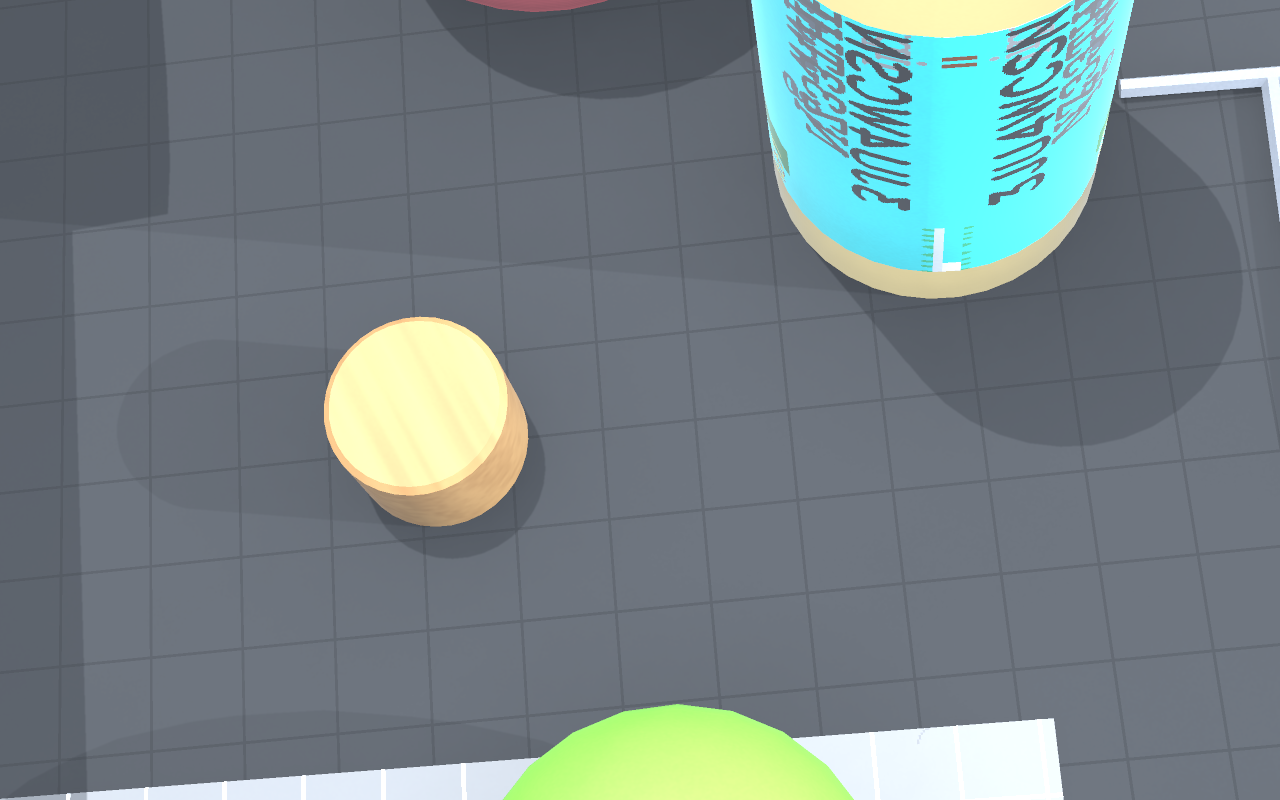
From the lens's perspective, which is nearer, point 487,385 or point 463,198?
point 487,385

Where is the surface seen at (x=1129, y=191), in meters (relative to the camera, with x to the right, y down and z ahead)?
(0.098, -0.042, 0.426)

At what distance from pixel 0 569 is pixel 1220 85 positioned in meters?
0.26

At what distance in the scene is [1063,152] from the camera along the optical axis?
14.77 inches

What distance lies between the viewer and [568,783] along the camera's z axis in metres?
0.34

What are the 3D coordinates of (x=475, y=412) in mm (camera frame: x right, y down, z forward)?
(-31, 2, 400)

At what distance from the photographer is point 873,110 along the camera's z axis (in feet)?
1.14

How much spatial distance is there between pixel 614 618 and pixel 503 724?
29mm

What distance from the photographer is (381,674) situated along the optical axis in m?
0.41

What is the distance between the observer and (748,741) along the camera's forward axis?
13.77 inches

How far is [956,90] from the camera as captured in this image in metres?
0.34

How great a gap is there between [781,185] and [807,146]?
0.04 meters

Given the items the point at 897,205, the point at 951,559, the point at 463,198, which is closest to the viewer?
the point at 897,205

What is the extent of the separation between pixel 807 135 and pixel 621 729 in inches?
4.26

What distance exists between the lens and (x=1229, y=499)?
1.331 ft

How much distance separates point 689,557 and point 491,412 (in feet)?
0.16

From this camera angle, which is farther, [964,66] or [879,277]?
[879,277]

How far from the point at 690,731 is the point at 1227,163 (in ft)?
0.55

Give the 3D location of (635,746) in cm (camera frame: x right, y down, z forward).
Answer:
(-0.1, 5.6, 34.7)

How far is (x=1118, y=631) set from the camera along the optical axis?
1.314ft

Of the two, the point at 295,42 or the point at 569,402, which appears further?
the point at 295,42

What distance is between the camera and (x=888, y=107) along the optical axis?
1.130 feet

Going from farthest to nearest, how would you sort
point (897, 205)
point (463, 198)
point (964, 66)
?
point (463, 198) → point (897, 205) → point (964, 66)
